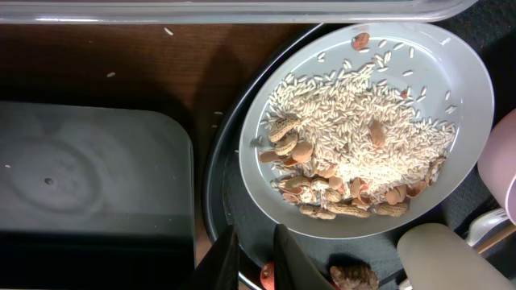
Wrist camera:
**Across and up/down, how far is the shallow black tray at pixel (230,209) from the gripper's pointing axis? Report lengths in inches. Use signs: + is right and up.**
[-1.1, -3.6]

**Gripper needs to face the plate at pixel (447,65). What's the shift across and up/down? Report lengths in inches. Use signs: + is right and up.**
[5.1, 1.7]

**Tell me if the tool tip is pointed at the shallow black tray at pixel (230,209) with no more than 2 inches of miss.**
no

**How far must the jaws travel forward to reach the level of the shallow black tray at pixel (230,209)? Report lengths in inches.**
5.0

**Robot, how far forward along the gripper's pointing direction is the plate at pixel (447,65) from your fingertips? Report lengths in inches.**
4.5

